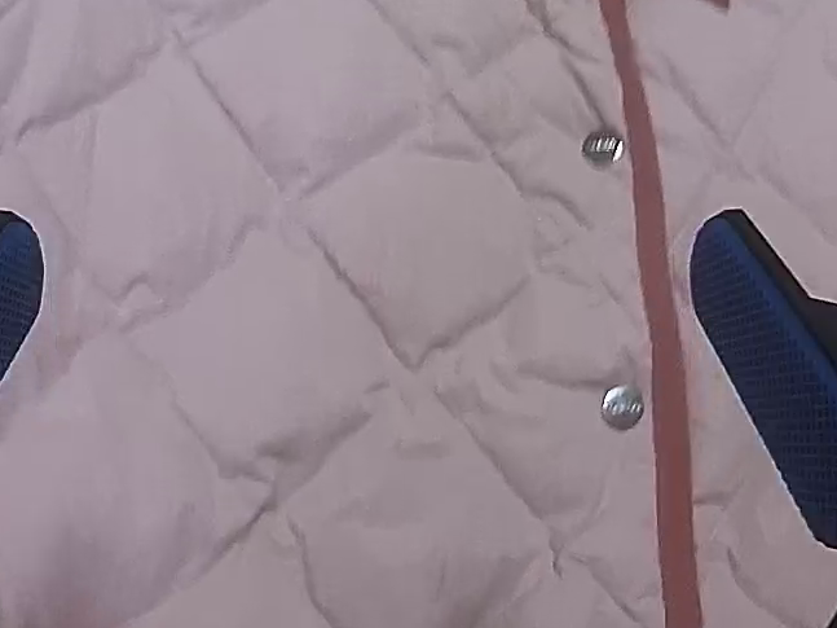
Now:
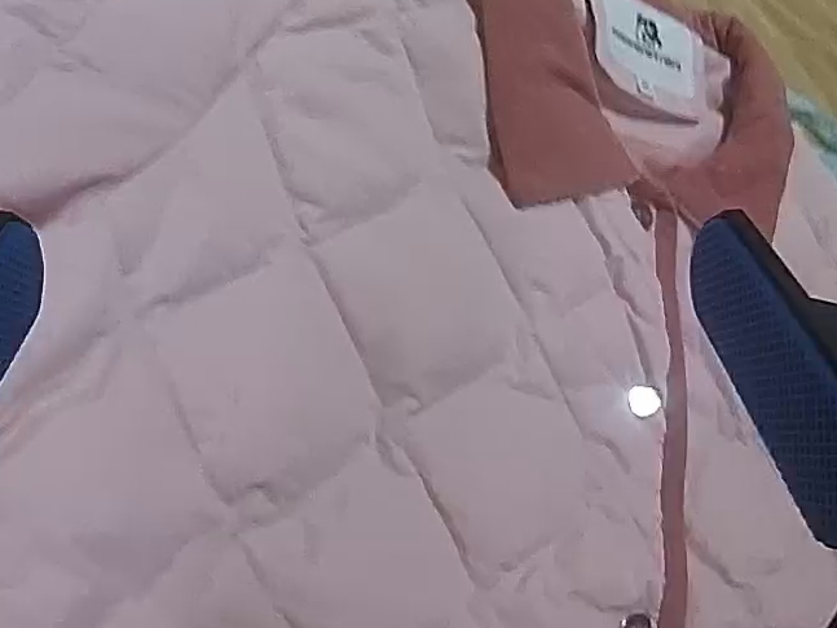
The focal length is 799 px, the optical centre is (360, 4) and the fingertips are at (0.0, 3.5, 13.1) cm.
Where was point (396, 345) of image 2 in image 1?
[283, 125]
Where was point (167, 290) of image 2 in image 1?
[36, 112]
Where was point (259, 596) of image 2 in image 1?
[152, 393]
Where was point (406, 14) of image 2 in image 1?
out of view
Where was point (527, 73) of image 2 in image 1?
out of view
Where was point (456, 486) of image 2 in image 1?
[369, 262]
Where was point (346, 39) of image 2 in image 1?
out of view
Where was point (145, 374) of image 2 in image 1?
[22, 190]
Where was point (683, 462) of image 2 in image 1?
[660, 209]
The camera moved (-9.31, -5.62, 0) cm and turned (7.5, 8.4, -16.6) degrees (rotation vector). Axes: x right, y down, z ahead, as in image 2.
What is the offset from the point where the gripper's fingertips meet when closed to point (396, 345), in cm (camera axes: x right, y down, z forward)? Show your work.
In image 1: (283, 125)
Lens distortion: significant, but it mostly cancels in the depth
With the camera's turn undone = (283, 125) rotated by (-7.5, -8.4, 16.6) degrees = (111, 192)
Shift in x = 111 - 396 = -285 px
Pixels from centre = 111 - 360 = -249 px
Depth = (focal length * move right - pixels from centre * move ahead) / shift = (799 * (-9.31) - (-249) * 0) / (-285) = (-7438.69 - 0) / (-285) = -7438.69 / (-285) = 26.1 cm
Right of the camera ~ 1.2 cm
Down from the camera ~ 11.9 cm
Offset = (right, down, depth) - fingertips = (1.2, 11.9, 26.1) - (0.0, 3.5, 13.1) = (1.2, 8.4, 13.0) cm
Would closing now pinch that exact spot? no
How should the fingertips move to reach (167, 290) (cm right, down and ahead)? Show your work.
In image 1: (36, 112)
Lens distortion: significant, but it mostly cancels in the depth
With the camera's turn undone = (36, 112) rotated by (-7.5, -8.4, 16.6) degrees = (-153, 106)
Shift in x = -153 - 167 = -320 px
Pixels from centre = -153 - 360 = -513 px
Depth = (focal length * move right - pixels from centre * move ahead) / shift = (799 * (-9.31) - (-513) * 0) / (-320) = (-7438.69 - 0) / (-320) = -7438.69 / (-320) = 23.2 cm
Right of the camera ~ -6.0 cm
Down from the camera ~ 8.9 cm
Offset = (right, down, depth) - fingertips = (-6.0, 8.9, 23.2) - (0.0, 3.5, 13.1) = (-6.0, 5.4, 10.1) cm
Would closing now pinch that exact spot? no
